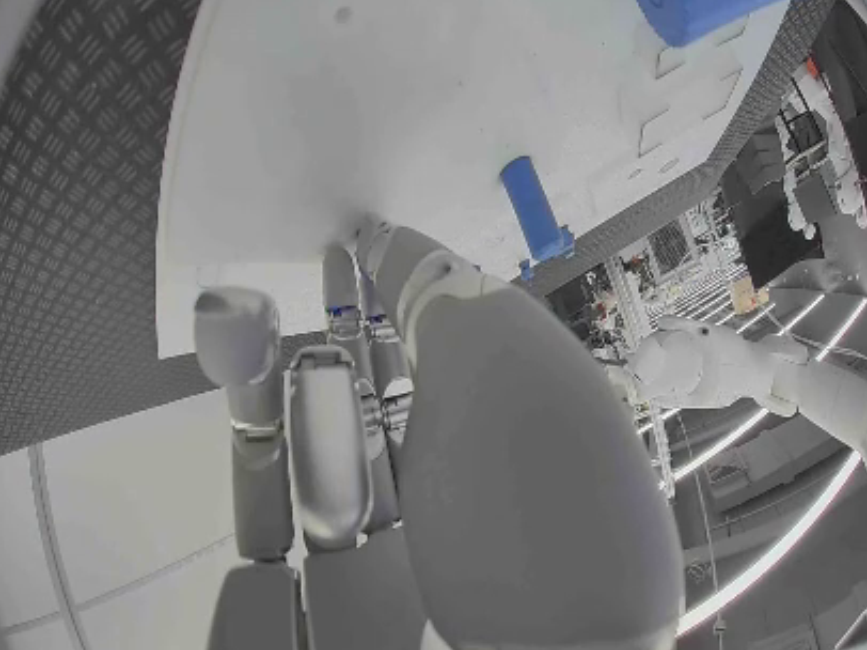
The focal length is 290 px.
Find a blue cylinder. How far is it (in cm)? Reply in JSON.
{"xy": [530, 204], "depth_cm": 11.6}
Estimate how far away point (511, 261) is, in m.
0.29
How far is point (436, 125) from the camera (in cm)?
8.7
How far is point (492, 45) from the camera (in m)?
0.07
